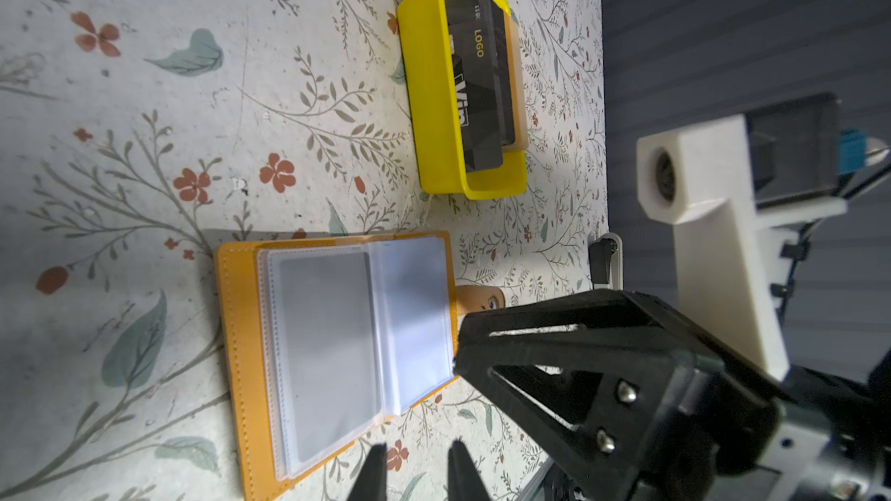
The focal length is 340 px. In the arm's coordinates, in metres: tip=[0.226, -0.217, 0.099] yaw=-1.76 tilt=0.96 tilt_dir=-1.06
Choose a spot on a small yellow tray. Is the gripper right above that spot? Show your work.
Small yellow tray: pixel (424, 29)
Going straight down, the gripper lands at: (281, 408)
Offset right in the image ≈ 0.070 m
Offset up in the image ≈ 0.194 m
Image right, in the arm's axes = (cos(yaw), sin(yaw)) = (cos(-1.76), sin(-1.76)) = (-0.188, -0.982)
Image up, in the arm's axes = (-sin(yaw), cos(yaw)) = (0.982, -0.188)
Move = offset right * image right + offset up * image up = 0.070 * (-0.188, -0.982) + 0.194 * (0.982, -0.188) = (0.177, -0.105) m
Goal = tip + move = (0.226, -0.217) + (0.177, -0.105) = (0.403, -0.322) m
Distance to move = sqrt(0.177^2 + (-0.105)^2) = 0.206 m
Lined up (within 0.02 m)? 0.206 >= 0.02, so no
